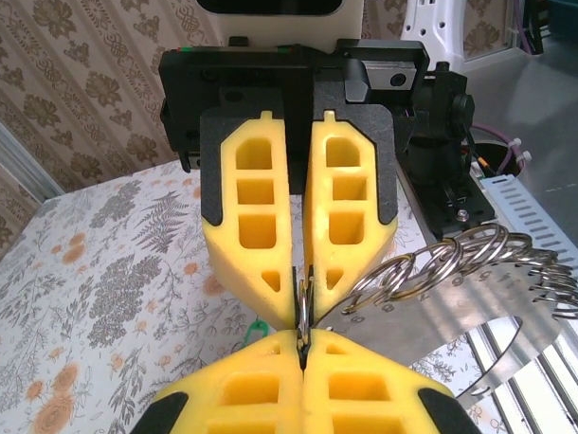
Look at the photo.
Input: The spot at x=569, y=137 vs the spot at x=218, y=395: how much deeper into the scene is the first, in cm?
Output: 38.8
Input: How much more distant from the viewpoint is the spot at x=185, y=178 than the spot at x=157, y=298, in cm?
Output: 20.3
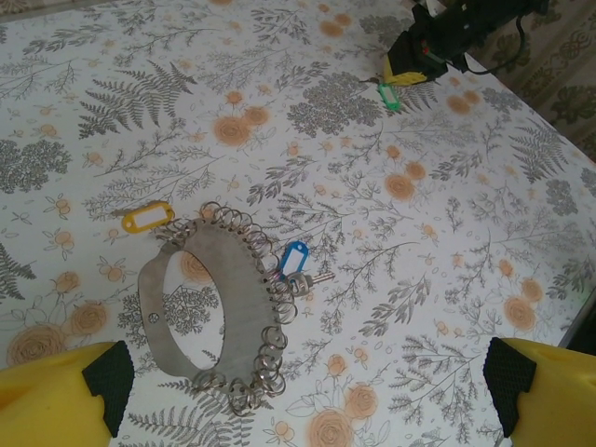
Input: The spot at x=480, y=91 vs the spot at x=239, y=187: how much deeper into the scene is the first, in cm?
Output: 19.7
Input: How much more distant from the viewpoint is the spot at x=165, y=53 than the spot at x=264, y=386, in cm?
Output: 15.8
